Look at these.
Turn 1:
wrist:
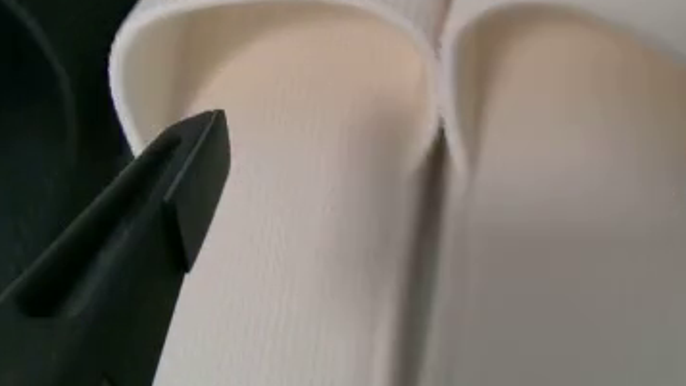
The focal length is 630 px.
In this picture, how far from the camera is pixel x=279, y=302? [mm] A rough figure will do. 191 millimetres
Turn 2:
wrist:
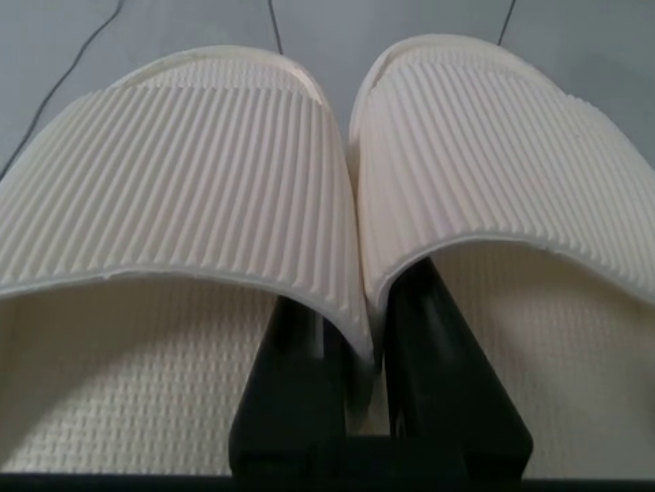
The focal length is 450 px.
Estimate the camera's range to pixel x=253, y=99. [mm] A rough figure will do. 133 millimetres
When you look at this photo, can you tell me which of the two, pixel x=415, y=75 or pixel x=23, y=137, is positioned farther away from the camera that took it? pixel x=23, y=137
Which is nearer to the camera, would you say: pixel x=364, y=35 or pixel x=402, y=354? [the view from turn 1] pixel x=402, y=354
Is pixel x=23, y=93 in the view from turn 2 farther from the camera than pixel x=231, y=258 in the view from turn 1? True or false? true
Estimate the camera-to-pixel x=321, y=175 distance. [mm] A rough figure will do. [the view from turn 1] 207 millimetres
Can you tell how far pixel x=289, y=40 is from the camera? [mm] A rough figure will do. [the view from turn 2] 505 millimetres
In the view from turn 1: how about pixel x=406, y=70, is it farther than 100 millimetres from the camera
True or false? true
